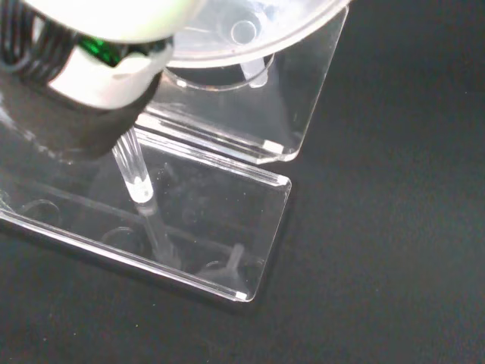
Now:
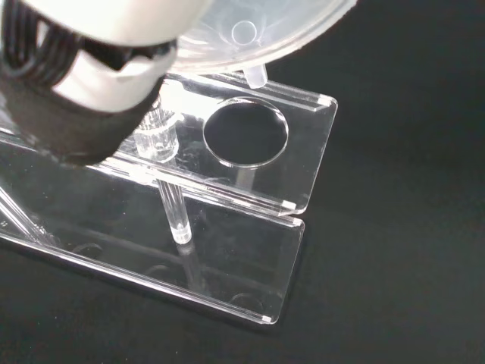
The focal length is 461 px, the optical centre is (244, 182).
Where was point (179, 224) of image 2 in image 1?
[137, 177]
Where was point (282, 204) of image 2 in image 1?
[263, 145]
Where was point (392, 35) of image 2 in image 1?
out of view
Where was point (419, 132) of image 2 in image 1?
[431, 77]
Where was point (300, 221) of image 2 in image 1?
[286, 180]
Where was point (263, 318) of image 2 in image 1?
[237, 294]
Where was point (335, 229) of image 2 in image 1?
[327, 189]
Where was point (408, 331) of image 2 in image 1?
[410, 313]
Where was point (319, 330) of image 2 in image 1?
[304, 309]
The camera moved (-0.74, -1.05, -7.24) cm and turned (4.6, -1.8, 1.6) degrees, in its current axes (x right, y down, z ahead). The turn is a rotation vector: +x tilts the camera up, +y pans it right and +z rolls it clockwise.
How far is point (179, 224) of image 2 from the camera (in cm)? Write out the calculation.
Same point in image 1: (137, 177)
Lens distortion: small
Corrected for the turn = (137, 177) rotated by (-4.6, 1.8, -1.6) degrees = (152, 217)
Disparity in x = 152 - 179 = -27 px
Pixels from centre = 152 - 244 = -92 px
Depth = (focal length * move right - pixels from centre * move ahead) / disparity = (461 * (-0.74) - (-92) * (-7.24)) / (-27) = (-341.14 - 666.08) / (-27) = -1007.22 / (-27) = 37.3 cm
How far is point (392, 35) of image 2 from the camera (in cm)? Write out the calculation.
Same point in image 1: out of view, so can't triangulate
Estimated depth ~ 53.9 cm
